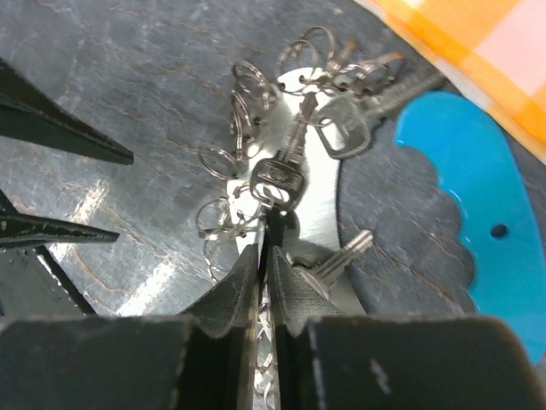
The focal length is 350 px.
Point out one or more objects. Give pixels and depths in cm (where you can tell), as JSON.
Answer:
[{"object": "turquoise tag", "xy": [479, 213], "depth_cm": 13.5}, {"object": "keyring", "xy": [251, 84]}, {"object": "dark-headed key", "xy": [277, 182], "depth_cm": 15.8}]

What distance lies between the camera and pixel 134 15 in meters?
0.179

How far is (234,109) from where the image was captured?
0.167m

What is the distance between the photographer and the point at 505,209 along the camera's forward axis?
131mm

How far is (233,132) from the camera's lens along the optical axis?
16.8cm

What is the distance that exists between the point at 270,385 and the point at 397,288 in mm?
83

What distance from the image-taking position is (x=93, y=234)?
154 millimetres

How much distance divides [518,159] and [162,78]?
0.164 metres

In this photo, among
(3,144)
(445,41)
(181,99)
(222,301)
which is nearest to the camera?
(222,301)

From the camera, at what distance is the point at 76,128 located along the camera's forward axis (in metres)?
0.145

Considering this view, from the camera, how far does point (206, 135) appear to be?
0.571ft

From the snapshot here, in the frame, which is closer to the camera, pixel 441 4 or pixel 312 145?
pixel 441 4

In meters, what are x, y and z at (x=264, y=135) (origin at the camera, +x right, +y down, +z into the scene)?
(-0.004, -0.033, 0.163)

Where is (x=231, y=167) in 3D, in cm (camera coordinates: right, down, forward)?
(-2.1, -1.9, 17.1)

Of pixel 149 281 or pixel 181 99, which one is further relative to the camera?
pixel 149 281

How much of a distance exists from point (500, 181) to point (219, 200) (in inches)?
4.78

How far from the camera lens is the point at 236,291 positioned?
9.7cm

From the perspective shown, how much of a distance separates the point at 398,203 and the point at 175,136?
11.4cm
